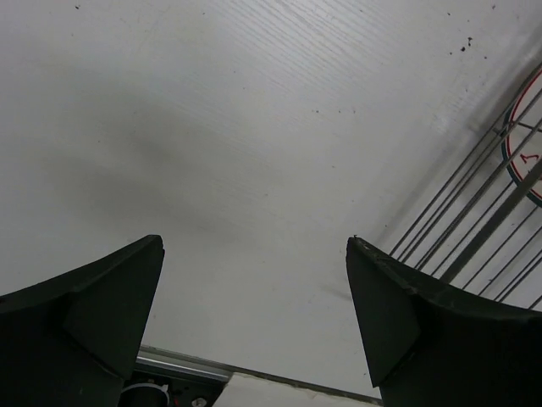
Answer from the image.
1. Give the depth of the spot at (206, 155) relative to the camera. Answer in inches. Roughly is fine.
Somewhere near 12 in.
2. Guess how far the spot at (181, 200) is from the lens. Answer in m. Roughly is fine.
0.33 m or so.
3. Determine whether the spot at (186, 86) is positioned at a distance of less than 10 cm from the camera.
No
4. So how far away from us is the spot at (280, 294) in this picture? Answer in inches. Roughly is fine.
Estimated at 16 in.
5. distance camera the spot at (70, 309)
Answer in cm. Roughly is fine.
Estimated at 8 cm.
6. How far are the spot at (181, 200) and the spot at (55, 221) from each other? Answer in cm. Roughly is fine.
My estimate is 12 cm.
